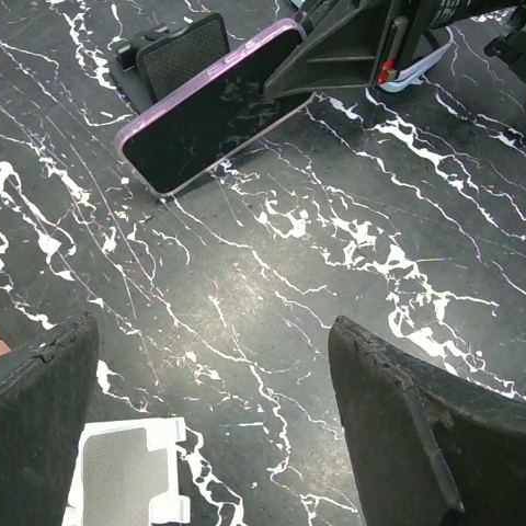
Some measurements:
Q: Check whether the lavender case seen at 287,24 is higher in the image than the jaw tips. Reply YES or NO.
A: YES
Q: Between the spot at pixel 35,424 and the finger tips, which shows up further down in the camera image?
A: the spot at pixel 35,424
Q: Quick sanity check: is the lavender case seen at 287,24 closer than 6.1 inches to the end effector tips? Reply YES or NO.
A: NO
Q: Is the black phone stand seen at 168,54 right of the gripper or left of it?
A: left
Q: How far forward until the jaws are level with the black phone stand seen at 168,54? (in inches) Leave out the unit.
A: 9.2
